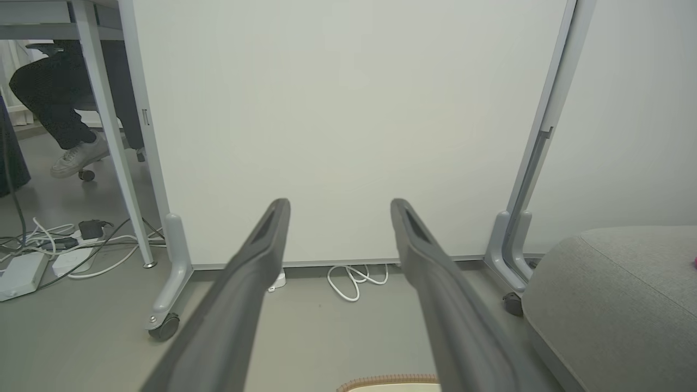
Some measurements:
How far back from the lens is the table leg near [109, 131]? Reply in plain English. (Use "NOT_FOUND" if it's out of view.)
Close to 0.708 m.
